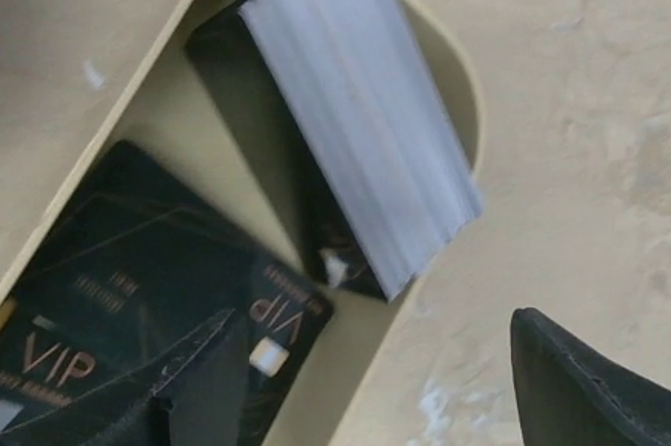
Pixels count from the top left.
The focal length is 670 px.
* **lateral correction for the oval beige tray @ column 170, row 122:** 6.4 centimetres left
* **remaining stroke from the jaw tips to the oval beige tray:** 7.6 centimetres
